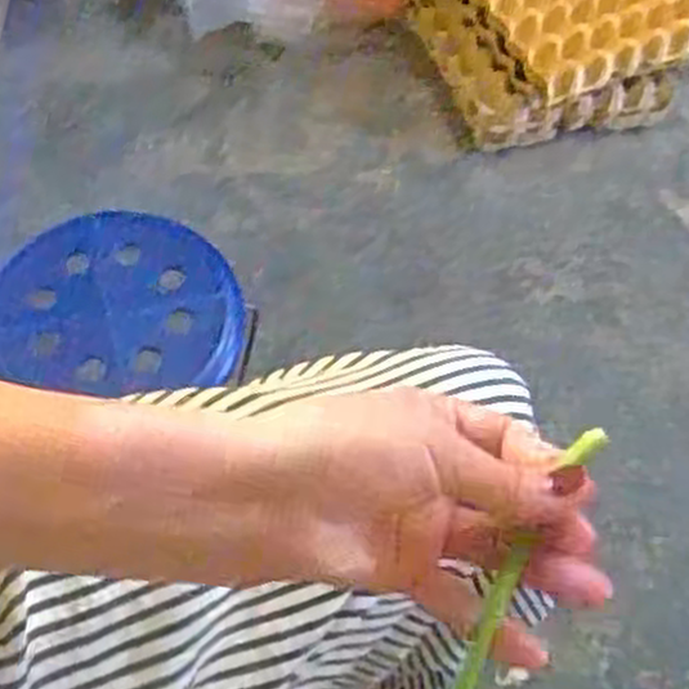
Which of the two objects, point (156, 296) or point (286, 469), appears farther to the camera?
point (156, 296)

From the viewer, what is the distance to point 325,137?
1391 millimetres

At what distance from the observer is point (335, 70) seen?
1.432m

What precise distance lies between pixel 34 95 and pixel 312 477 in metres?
1.210

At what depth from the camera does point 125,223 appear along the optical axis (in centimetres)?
90.4

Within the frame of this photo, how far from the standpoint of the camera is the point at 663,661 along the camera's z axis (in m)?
1.037

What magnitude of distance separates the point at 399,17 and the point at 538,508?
114.5 cm

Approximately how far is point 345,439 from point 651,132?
117.7 cm

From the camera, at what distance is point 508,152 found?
1.364 m

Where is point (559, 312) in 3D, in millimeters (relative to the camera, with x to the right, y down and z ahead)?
(260, -46, 1255)

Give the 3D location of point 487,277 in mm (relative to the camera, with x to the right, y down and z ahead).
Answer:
(177, -89, 1269)

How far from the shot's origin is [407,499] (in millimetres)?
369

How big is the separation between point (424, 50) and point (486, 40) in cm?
11.2

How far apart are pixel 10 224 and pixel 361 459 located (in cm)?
103.9

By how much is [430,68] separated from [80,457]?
112.2cm

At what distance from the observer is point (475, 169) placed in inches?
53.42

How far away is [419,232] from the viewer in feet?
4.280

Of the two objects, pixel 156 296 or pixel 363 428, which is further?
pixel 156 296

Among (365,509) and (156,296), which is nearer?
(365,509)

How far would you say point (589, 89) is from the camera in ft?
4.123

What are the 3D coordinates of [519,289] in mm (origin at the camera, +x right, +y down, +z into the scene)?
(215, -75, 1266)
